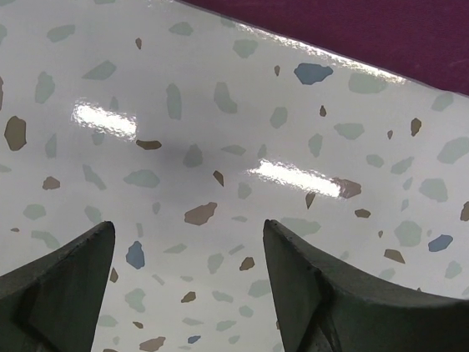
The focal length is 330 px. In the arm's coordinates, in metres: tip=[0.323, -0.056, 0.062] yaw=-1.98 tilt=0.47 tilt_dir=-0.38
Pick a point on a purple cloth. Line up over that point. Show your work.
Purple cloth: pixel (399, 20)
Where the gripper would land: (193, 182)
Offset right in the image: about 0.098 m
Offset up in the image: about 0.090 m
Image right, in the arm's axes = (cos(yaw), sin(yaw)) = (cos(-1.98), sin(-1.98)) = (-0.398, -0.917)
Image up, in the arm's axes = (-sin(yaw), cos(yaw)) = (0.917, -0.398)
Move = offset right * image right + offset up * image up = 0.098 * (-0.398, -0.917) + 0.090 * (0.917, -0.398) = (0.044, -0.126) m
Goal = tip + move = (0.323, -0.056) + (0.044, -0.126) = (0.367, -0.182) m
Length of the move = sqrt(0.044^2 + (-0.126)^2) = 0.133 m
Already lined up (within 0.02 m)? 0.133 >= 0.02, so no
